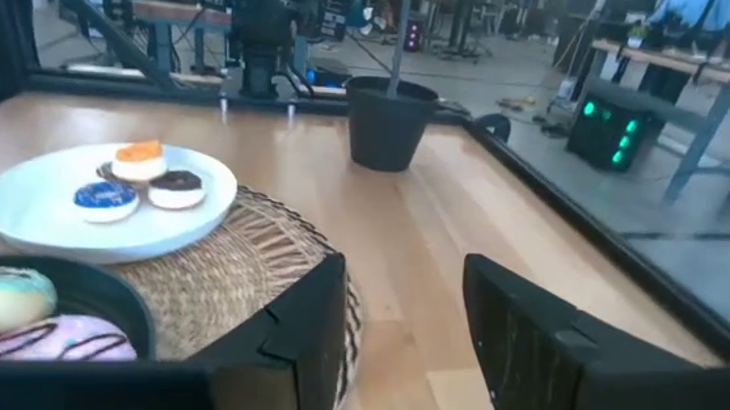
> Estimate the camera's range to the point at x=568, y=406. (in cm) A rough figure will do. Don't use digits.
six centimetres
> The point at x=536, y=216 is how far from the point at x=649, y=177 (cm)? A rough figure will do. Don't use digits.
three hundred sixty-three centimetres
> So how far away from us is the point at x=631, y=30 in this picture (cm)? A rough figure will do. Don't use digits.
three hundred forty-nine centimetres
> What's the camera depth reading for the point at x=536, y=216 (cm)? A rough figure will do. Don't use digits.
fifty-one centimetres
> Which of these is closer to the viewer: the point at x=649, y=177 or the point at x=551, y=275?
the point at x=551, y=275
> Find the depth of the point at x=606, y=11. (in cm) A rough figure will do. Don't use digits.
three hundred seventy-three centimetres
